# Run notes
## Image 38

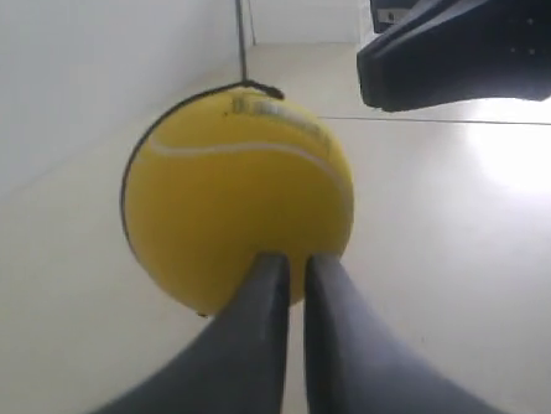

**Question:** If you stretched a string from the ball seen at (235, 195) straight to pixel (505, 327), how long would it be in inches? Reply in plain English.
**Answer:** Best guess: 14.3 in.

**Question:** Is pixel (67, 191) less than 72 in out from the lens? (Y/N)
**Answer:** Y

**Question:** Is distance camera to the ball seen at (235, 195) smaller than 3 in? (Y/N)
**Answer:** N

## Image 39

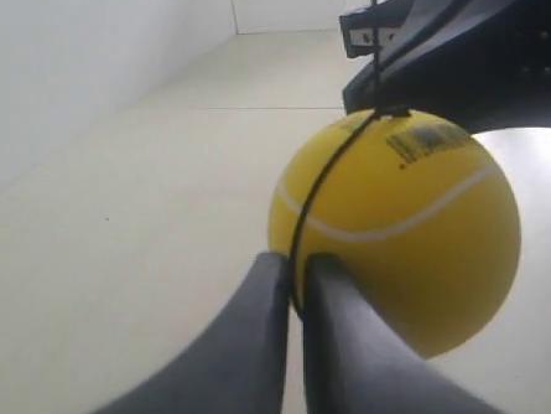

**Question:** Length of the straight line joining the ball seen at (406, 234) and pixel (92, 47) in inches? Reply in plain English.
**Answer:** Looks like 30.2 in.

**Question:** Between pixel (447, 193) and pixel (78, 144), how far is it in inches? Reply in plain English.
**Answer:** Somewhere around 29.5 in.

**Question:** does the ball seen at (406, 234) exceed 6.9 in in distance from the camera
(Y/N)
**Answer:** N

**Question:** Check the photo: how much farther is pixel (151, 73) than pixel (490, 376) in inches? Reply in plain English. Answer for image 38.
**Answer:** About 21.3 in further away.

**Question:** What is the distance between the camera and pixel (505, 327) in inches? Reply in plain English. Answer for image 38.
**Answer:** It's about 17.1 in away.

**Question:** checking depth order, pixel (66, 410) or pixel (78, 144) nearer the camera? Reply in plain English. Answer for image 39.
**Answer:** Pixel (66, 410).

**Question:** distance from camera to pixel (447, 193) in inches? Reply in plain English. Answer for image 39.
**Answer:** I'd estimate 5.1 in.

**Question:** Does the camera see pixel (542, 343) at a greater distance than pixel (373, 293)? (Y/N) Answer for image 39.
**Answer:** Y

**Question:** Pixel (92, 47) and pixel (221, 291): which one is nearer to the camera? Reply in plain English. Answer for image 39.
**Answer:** pixel (221, 291)

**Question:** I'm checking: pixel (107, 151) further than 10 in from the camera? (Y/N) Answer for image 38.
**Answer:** Y

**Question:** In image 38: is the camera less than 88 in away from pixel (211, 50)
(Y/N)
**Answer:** Y

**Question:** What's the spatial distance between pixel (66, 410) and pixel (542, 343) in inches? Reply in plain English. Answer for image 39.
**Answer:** Close to 12.0 in.

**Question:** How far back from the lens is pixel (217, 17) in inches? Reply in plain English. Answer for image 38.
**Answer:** 43.2 in from the camera.

